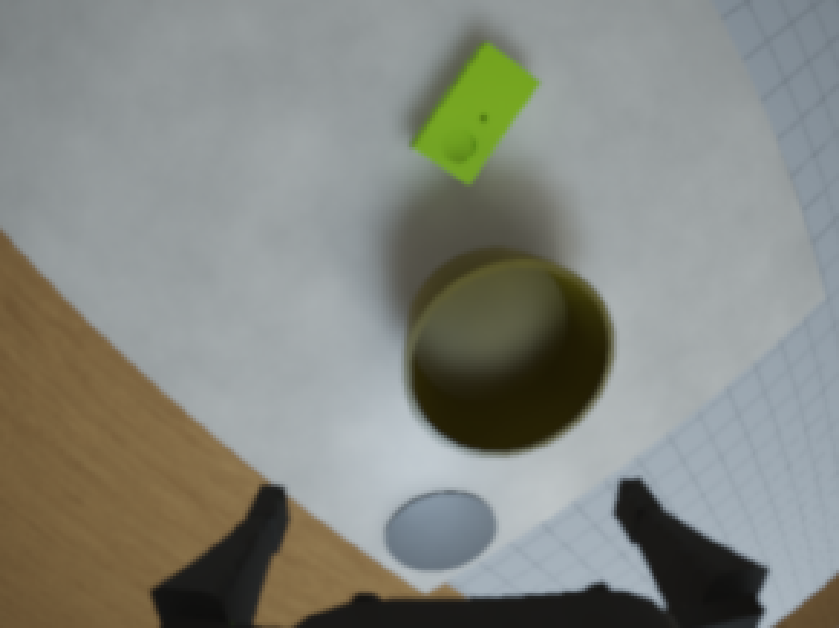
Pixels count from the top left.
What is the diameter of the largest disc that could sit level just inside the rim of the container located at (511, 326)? 11.1 cm
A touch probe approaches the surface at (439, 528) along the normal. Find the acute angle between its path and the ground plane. 90°
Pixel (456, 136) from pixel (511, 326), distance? 12.0 cm
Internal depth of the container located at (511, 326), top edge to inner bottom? 4.7 cm
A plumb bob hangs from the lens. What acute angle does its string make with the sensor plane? 67°
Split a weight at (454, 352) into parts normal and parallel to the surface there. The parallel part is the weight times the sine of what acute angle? 0°
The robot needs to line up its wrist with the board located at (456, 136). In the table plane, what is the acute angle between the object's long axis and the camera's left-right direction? 56°
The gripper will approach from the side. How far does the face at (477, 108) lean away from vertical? 89°
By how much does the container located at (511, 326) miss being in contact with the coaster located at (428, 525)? 7.4 cm
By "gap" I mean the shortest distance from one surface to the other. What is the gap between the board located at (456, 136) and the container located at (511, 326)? 3.7 cm
